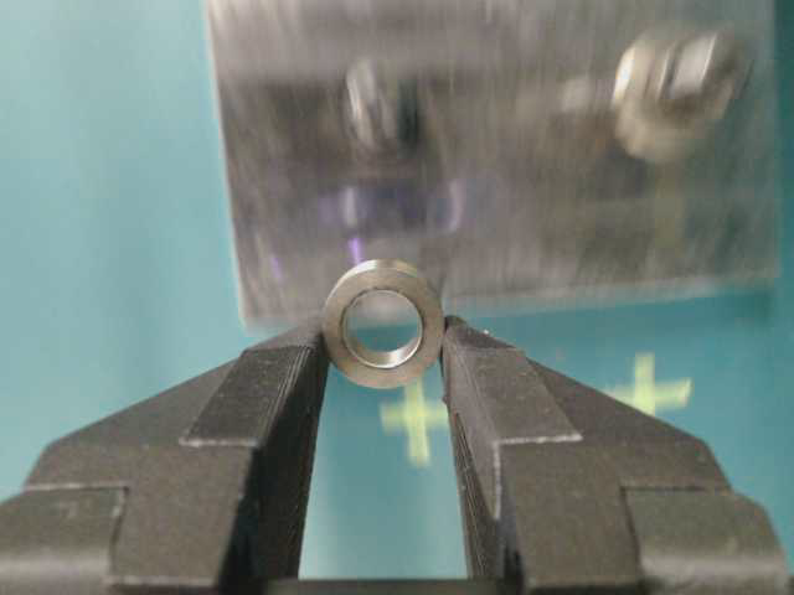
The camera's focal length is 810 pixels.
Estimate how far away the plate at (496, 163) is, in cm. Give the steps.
Actual size ≈ 15.0 cm
Opposite edges: (226, 164), (773, 158)
Size in pixels = √((773 - 226)² + (164 - 158)²) = 547 px
Distance = focal length · actual size / size in pixels = 810 · 15.0 / 547 = 22.2 cm
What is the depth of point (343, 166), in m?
0.223
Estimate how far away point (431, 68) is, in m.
0.220
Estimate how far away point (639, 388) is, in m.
0.256
